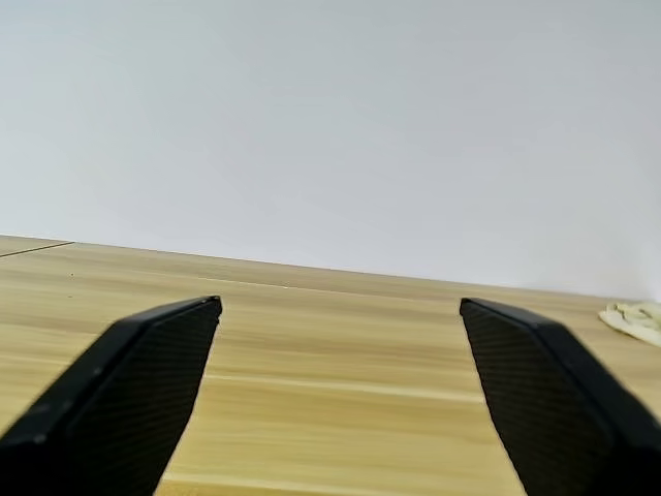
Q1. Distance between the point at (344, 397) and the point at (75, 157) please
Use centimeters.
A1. 63.6

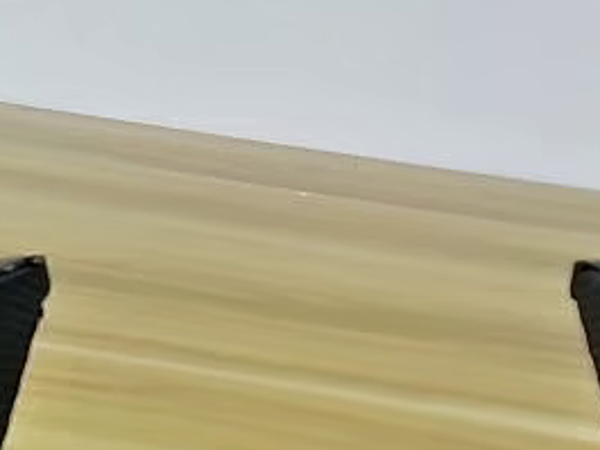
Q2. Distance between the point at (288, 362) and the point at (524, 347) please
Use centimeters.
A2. 13.0

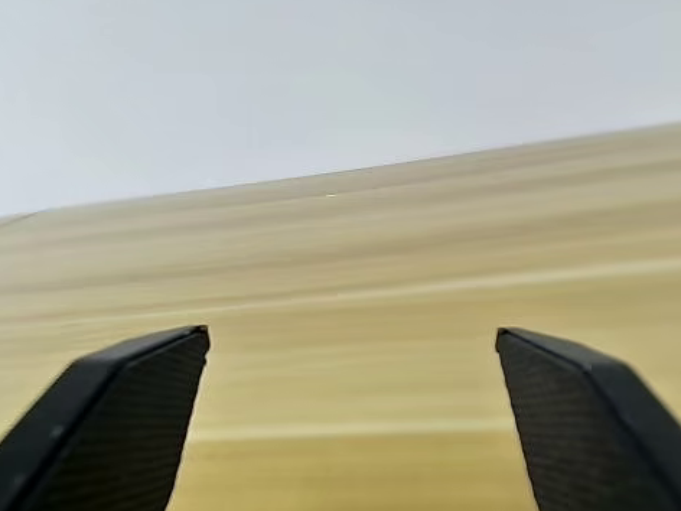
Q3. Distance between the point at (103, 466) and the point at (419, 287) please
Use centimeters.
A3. 22.8

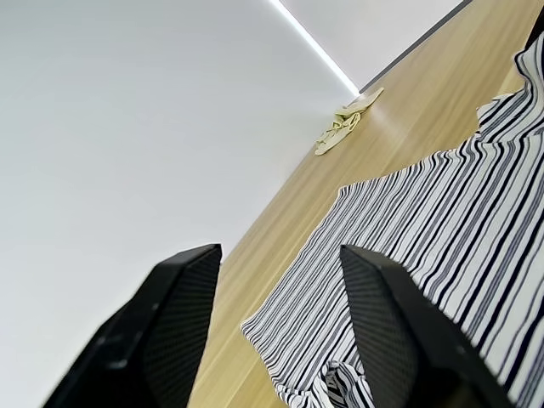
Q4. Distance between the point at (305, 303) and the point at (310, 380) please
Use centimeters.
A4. 10.0

